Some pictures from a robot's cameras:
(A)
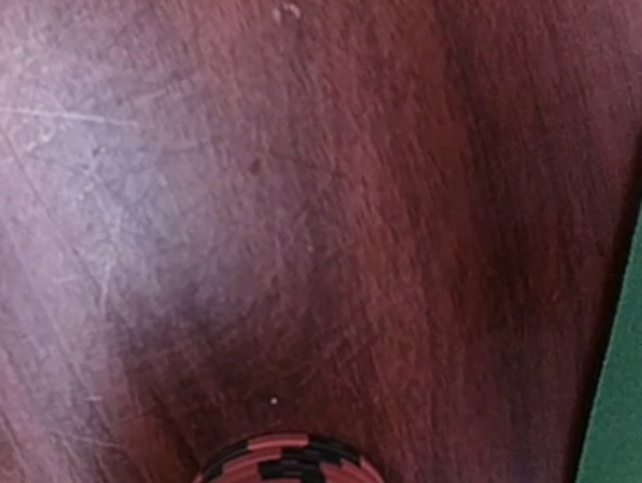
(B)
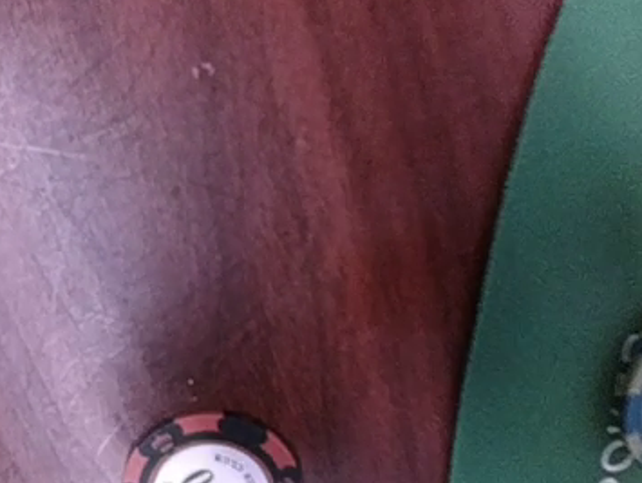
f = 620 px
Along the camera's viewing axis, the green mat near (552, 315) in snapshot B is 13.2 centimetres out.
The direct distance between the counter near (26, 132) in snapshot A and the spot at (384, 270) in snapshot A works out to 6.2 centimetres.
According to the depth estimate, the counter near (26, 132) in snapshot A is 8.9 centimetres from the camera.
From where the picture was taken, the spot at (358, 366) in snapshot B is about 12.8 centimetres away.
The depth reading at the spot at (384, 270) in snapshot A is 9.9 centimetres.
